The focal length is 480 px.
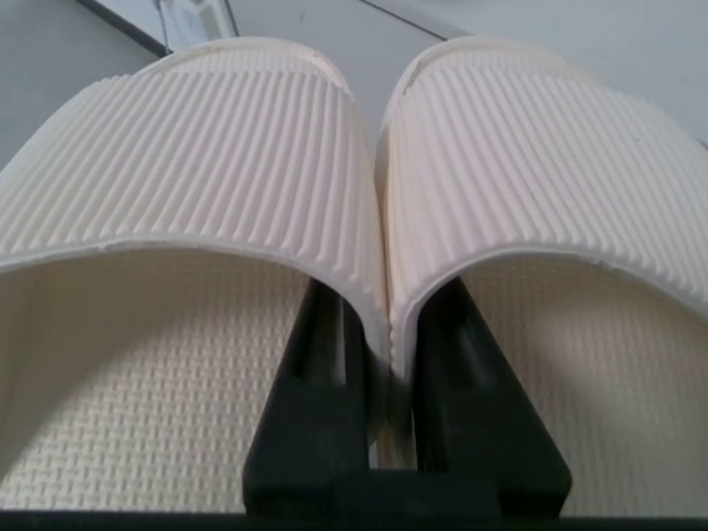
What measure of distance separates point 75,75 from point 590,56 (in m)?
1.56

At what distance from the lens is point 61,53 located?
1443 millimetres

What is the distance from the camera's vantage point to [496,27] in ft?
0.85

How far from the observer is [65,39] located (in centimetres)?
146.6

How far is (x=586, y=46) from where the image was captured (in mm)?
244

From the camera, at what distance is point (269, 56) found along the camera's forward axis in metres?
0.18

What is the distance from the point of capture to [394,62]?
31.5 centimetres

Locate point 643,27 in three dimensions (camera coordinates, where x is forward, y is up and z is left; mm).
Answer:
(246, 121, -147)

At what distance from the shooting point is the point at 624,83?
23.2 centimetres

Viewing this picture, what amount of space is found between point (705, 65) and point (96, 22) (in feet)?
5.60

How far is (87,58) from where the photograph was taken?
1420 millimetres

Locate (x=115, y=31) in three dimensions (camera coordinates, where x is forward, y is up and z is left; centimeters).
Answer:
(144.7, 71.4, 72.8)
